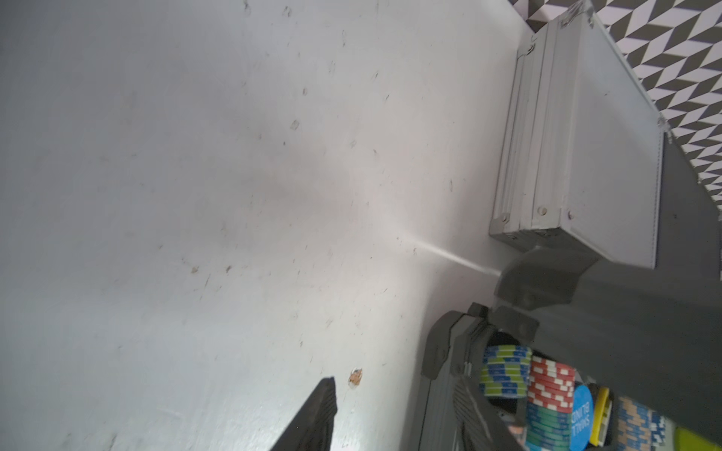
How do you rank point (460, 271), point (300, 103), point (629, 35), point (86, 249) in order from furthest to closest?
point (629, 35), point (460, 271), point (300, 103), point (86, 249)

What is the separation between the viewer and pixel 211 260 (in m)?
0.14

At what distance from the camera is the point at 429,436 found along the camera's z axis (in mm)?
171

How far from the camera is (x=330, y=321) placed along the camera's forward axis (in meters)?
0.17

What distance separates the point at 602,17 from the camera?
0.28m

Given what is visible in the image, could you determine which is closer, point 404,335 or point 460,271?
point 404,335

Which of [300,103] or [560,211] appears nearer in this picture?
[300,103]

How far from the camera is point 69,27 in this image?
0.390 ft

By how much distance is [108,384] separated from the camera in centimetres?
11.6

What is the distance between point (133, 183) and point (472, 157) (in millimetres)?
250

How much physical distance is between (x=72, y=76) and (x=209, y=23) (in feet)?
0.23

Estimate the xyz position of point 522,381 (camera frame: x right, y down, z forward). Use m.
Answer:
(0.102, 0.095, 0.167)

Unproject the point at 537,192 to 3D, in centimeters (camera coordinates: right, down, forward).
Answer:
(14.4, -2.8, 21.3)

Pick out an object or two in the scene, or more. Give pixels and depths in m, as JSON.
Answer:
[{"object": "small silver case", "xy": [609, 156], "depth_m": 0.237}]

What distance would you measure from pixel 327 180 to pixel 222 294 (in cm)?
9.0

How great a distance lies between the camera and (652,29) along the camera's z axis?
0.28m

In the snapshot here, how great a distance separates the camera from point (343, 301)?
17.4 centimetres

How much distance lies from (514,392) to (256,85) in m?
0.25
